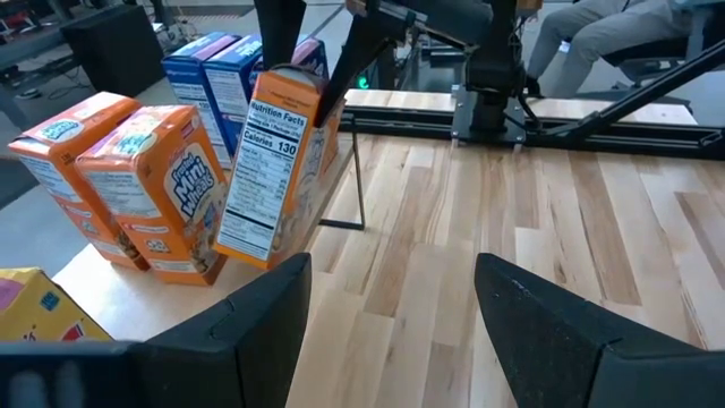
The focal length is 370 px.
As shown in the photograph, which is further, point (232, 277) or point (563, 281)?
point (563, 281)

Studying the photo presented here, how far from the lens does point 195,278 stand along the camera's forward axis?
0.28 metres

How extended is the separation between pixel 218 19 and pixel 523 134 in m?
4.58

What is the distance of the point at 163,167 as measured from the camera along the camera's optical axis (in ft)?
0.76

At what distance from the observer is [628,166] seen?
58.6 cm

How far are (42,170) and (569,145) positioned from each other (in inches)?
27.15

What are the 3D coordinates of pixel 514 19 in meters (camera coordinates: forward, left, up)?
(0.502, -0.207, 0.258)

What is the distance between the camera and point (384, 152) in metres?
0.67

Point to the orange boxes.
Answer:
(148, 186)

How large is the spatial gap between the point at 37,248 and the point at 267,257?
2.18 m

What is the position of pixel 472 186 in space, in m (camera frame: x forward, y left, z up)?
(0.579, -0.170, 0.033)

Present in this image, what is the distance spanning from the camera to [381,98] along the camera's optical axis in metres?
0.81

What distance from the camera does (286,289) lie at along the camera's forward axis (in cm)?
8.1

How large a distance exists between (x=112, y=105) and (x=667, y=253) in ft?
1.99

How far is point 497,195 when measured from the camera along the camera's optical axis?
21.99 inches

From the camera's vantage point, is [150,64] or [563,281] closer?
[563,281]

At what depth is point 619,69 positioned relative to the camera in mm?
1875

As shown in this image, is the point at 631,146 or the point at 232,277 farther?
the point at 631,146
